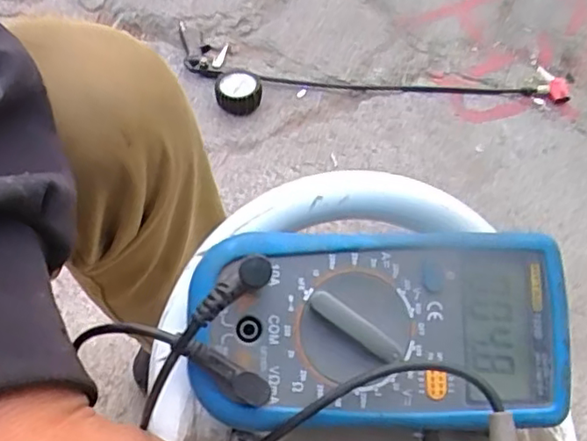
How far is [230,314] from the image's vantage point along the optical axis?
205 mm

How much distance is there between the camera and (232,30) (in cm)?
107.9

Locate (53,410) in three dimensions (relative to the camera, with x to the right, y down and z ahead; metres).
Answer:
(-0.080, 0.063, 0.197)

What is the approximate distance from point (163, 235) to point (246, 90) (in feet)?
2.00

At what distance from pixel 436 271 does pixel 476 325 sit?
25 mm

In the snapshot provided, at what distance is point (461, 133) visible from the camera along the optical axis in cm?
99.2

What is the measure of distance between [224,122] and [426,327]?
0.79 m

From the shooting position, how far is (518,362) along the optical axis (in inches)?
8.74

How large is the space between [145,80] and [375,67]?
77.2cm

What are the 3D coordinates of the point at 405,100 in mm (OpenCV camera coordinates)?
(183, -195, 1018)

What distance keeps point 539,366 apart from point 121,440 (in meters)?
0.15

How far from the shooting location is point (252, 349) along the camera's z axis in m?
0.21

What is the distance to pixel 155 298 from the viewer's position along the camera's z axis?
17.45 inches

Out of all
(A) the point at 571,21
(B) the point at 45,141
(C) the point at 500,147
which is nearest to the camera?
(B) the point at 45,141

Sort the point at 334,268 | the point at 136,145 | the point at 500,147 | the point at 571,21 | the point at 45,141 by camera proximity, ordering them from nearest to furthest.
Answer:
the point at 334,268 < the point at 45,141 < the point at 136,145 < the point at 500,147 < the point at 571,21

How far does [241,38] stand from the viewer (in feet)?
3.50

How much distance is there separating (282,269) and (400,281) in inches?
1.65

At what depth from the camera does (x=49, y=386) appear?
0.20m

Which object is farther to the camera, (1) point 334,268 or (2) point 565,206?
(2) point 565,206

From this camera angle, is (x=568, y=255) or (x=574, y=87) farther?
(x=574, y=87)

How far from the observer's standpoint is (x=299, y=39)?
1.09m

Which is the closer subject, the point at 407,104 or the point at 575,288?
the point at 575,288

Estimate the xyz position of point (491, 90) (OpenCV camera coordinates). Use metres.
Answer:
(0.331, -0.217, 1.048)
